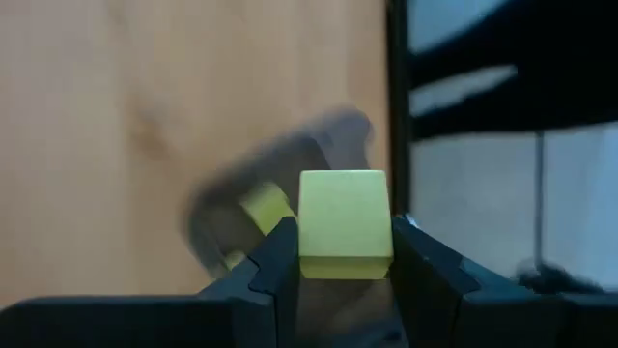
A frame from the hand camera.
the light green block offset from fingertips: right by 0.0 centimetres, up by 0.8 centimetres, back by 1.0 centimetres
